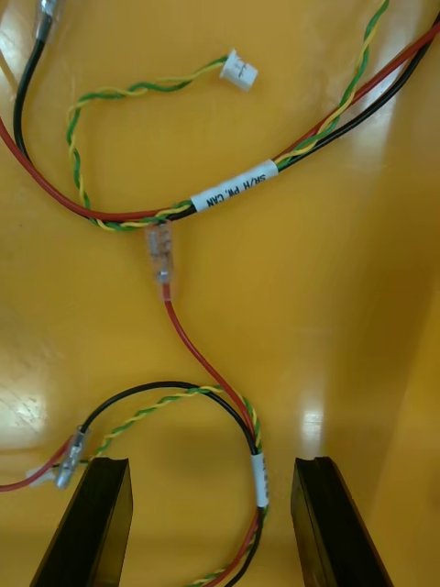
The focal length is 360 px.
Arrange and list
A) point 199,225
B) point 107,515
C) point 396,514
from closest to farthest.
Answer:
point 107,515
point 199,225
point 396,514

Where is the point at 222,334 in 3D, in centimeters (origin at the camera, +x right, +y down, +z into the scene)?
(0.3, 1.3, 11.4)

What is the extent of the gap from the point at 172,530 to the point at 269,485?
1.66 inches

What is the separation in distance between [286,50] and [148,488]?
0.476 feet

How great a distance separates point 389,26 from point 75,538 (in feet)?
0.459

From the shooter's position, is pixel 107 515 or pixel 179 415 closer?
pixel 107 515

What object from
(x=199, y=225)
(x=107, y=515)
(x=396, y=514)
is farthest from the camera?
(x=396, y=514)

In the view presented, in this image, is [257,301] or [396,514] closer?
[257,301]

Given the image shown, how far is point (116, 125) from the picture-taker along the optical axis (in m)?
0.094

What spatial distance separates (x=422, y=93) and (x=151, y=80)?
7.1 centimetres

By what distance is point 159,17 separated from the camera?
87 millimetres

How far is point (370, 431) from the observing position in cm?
12.8

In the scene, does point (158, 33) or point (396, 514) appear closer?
point (158, 33)

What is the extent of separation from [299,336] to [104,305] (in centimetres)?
6.1

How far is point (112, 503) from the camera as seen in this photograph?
8.5 cm

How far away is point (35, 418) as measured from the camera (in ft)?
0.396

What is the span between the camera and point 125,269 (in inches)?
4.18

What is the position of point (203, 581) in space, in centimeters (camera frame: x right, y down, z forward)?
(-0.4, 11.8, 14.6)

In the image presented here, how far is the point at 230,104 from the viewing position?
0.093 metres

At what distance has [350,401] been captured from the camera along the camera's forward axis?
0.124 metres

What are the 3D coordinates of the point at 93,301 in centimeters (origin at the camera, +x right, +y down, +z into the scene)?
(-3.6, 0.2, 10.9)

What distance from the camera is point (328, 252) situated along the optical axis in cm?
10.7

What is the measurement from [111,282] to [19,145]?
4.3 cm
